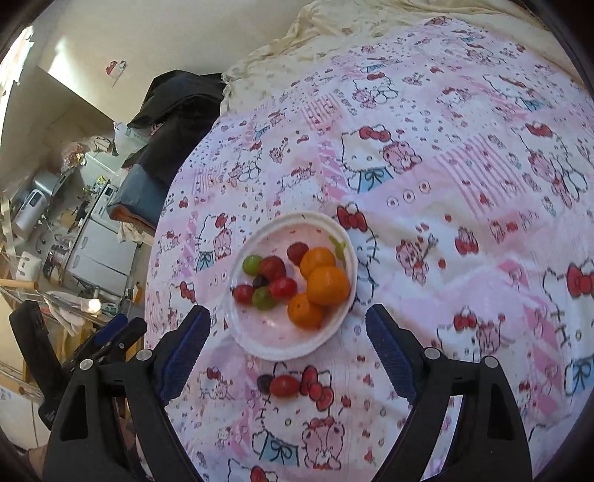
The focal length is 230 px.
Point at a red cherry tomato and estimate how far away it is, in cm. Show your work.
Location: (283, 288)
Endpoints: (269, 290), (297, 286)
Apparent span = √((297 − 269)² + (290 − 286)²) = 28 px
Physical span ≈ 3.5 cm
Depth = focal length × physical span ÷ apparent span = 230 × 3.5 ÷ 28 = 28.8 cm
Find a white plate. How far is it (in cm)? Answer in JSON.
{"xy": [267, 335], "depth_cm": 28.1}
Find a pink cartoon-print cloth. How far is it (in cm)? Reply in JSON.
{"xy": [440, 136], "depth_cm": 23.0}
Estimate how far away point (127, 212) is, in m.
0.51
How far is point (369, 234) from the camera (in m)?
0.26
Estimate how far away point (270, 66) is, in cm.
89.5
